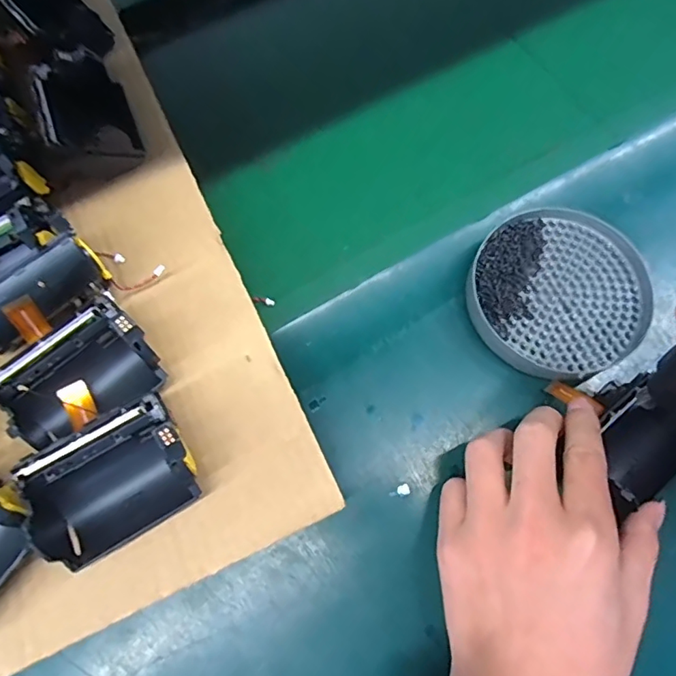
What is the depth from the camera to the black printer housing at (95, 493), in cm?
23.8
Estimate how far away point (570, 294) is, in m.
0.329
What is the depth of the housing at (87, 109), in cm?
31.9
